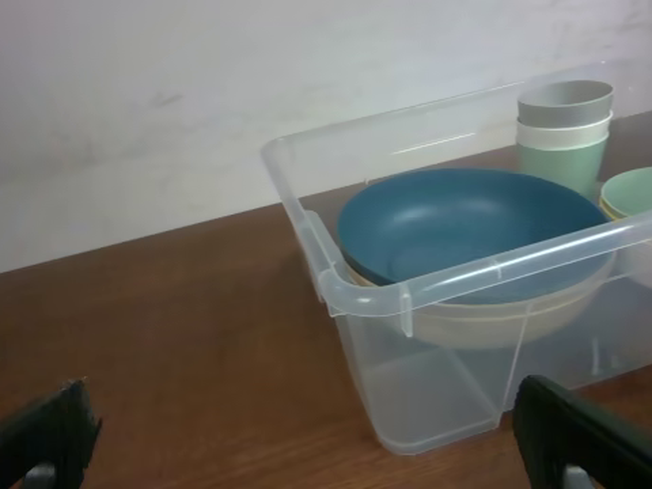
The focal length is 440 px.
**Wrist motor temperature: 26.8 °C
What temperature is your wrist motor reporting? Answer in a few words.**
26.8 °C

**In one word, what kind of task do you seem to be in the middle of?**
Tidying

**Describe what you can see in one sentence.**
A clear plastic bin holding a blue bowl on top of cream ones, along with stacked grey, white and green cups, sits on a brown wooden surface against a pale wall, with two dark gripper fingers at the bottom edges.

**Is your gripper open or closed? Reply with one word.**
Open

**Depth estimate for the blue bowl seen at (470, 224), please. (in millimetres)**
420 millimeters.

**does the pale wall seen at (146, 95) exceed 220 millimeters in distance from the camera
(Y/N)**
Y.

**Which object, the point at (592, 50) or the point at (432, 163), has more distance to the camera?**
The point at (592, 50).

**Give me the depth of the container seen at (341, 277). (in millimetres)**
203 millimeters.

